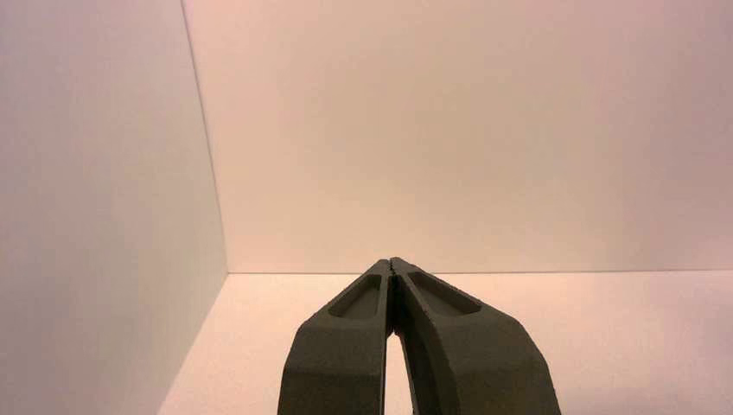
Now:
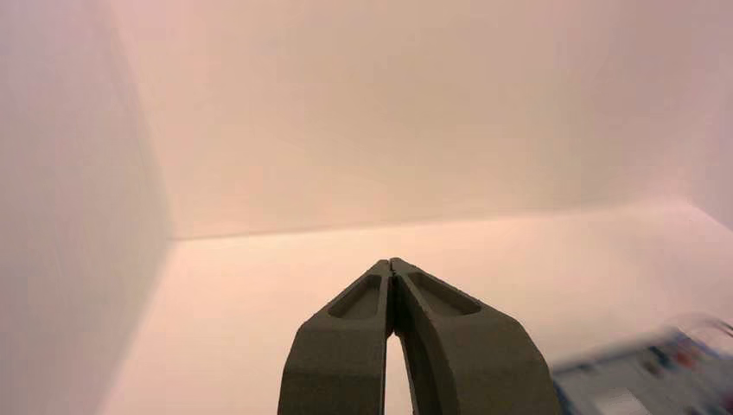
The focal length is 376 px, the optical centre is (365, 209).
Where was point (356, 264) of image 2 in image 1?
hidden
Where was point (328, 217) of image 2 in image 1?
hidden
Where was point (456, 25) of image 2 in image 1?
[533, 97]
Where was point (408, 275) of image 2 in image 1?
on the gripper
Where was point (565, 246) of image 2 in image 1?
[647, 328]
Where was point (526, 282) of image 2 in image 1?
[602, 361]
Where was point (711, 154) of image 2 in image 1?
out of view
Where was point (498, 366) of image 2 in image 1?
on the gripper
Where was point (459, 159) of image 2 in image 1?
[529, 225]
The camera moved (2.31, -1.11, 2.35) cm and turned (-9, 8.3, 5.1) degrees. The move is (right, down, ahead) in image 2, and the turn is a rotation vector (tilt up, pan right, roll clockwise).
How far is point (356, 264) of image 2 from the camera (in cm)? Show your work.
Match in image 1: hidden, so can't triangulate
Depth by eye ≈ 63.9 cm
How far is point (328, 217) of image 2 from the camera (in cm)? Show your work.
Match in image 1: hidden, so can't triangulate
Depth by eye ≈ 72.2 cm
